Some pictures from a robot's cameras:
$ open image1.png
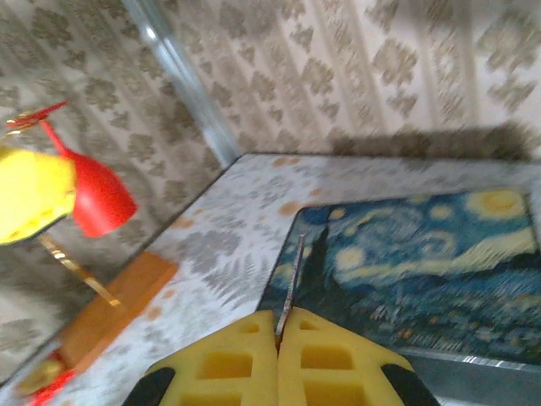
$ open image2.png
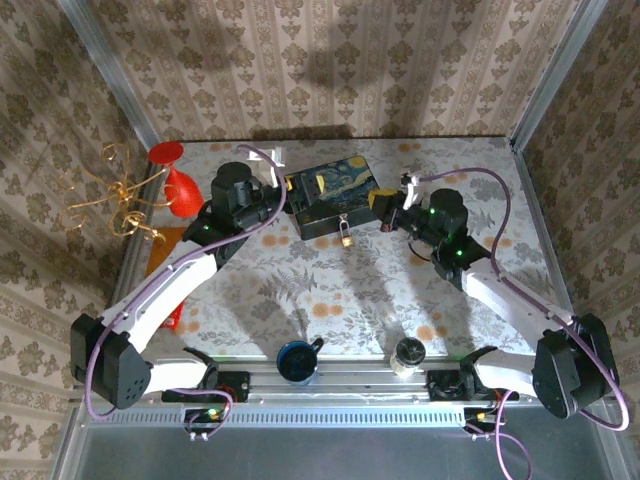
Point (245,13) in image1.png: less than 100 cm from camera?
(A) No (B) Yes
(B)
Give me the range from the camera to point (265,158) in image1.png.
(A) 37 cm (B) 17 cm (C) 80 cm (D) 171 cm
(C)
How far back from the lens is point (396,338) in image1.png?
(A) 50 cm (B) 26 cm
(B)
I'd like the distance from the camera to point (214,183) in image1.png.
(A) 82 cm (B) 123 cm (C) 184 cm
(A)
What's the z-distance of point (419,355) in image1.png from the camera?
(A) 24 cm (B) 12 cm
(A)
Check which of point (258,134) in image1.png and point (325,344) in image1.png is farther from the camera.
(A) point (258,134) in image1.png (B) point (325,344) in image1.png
(A)
